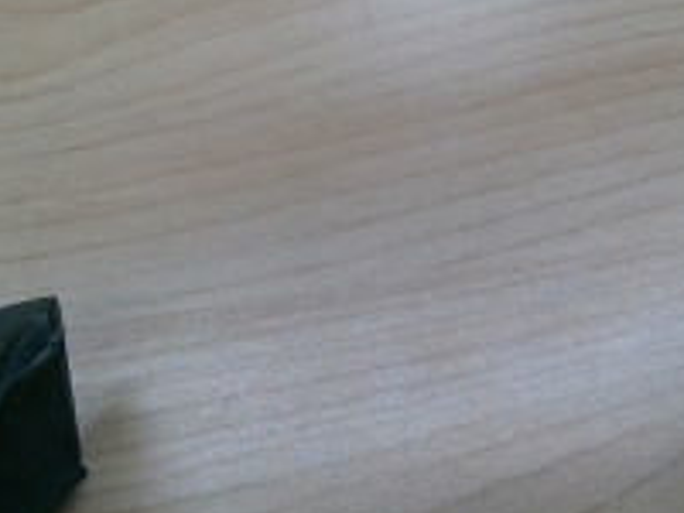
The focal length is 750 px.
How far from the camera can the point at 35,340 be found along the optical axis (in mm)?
77

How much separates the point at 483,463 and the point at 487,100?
0.06 metres

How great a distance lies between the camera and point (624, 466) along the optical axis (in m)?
0.09

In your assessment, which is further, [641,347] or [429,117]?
[429,117]

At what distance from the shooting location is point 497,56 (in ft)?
0.42

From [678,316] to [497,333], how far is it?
1.02 inches

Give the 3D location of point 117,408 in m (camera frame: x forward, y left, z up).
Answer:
(0.100, 0.030, -0.021)

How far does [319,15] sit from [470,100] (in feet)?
0.10

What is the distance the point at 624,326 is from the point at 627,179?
2.5 centimetres

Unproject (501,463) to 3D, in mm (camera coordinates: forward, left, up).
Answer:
(94, -21, -27)

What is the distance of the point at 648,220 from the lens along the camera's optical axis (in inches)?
4.37

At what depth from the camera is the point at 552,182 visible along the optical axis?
0.376 ft

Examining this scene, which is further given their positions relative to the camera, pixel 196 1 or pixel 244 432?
pixel 196 1

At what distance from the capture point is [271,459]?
96 mm

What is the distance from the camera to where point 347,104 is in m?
0.12

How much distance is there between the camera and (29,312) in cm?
7.8

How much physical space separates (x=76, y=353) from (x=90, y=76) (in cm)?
5.0

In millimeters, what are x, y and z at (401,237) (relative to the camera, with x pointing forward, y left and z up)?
(111, -9, 3)

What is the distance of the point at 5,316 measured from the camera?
78 millimetres

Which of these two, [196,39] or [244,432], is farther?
[196,39]
